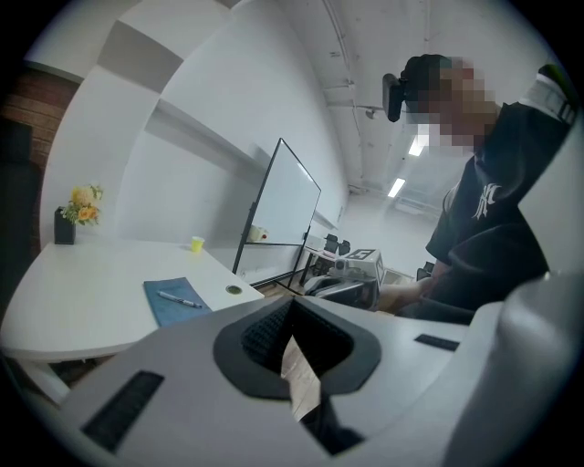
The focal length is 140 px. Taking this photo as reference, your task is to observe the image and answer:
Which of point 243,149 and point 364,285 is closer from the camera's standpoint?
point 364,285

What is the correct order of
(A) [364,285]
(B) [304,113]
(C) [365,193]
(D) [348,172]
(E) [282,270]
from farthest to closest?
(C) [365,193]
(D) [348,172]
(E) [282,270]
(B) [304,113]
(A) [364,285]

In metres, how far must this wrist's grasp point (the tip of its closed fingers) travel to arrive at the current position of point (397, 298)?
0.328

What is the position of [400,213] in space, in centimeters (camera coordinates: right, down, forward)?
(410.3, -61.7, 435.9)

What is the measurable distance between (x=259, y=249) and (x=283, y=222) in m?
0.551

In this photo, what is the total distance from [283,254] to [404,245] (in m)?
4.642

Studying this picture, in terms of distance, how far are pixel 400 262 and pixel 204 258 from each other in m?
5.716

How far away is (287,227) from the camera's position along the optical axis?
1.559m

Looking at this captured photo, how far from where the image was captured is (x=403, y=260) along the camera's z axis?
13.444 ft

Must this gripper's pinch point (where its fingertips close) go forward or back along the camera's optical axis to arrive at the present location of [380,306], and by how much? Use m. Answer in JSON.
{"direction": "forward", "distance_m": 0.165}

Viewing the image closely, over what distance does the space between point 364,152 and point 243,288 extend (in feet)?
12.801

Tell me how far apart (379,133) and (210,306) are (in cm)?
354.2

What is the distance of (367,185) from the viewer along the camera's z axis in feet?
14.683

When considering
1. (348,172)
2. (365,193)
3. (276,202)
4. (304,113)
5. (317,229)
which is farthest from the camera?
(365,193)

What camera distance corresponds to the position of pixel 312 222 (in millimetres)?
2949

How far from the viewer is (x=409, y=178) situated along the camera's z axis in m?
3.152

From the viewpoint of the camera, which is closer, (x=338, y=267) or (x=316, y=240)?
(x=338, y=267)

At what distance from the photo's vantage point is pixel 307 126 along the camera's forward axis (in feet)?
4.980

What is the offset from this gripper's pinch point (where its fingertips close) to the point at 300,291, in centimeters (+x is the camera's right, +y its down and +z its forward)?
(16.8, 107.0, 227.5)

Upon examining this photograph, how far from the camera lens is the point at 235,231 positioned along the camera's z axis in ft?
4.293

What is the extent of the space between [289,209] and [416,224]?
17.450 feet

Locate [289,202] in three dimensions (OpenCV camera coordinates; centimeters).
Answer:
(-1.4, -28.9, 143.0)

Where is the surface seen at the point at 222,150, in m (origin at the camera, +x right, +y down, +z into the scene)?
(-0.536, -0.627, 0.916)

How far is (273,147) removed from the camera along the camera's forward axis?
1.180m

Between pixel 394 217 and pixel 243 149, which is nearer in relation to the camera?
pixel 243 149

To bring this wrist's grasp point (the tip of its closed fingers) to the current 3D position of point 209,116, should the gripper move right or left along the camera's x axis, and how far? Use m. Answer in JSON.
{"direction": "left", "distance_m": 0.505}

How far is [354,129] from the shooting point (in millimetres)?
2191
